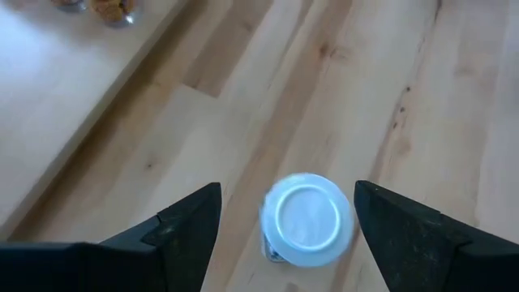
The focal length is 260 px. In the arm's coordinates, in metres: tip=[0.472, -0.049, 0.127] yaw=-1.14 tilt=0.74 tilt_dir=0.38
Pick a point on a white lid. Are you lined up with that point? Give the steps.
White lid: at (306, 218)
Spot straight below the gripper: (280, 203)
Gap right in the picture ~ 0.012 m
Gap up in the picture ~ -0.007 m
Picture right, in the arm's axes = (cos(yaw), sin(yaw)) = (cos(-1.14), sin(-1.14)) = (0.418, -0.909)
Picture up, in the arm's axes = (-sin(yaw), cos(yaw)) = (0.909, 0.418)
Move = gap right * picture right + gap up * picture up = 0.012 * (0.418, -0.909) + (-0.007) * (0.909, 0.418) = (-0.001, -0.014) m
New position = tip + move = (0.472, -0.049) + (-0.001, -0.014) = (0.471, -0.063) m
Distance to move = sqrt((-0.001)**2 + (-0.014)**2) = 0.014 m
Lined up (within 0.02 m)? 0.014 < 0.02, so yes
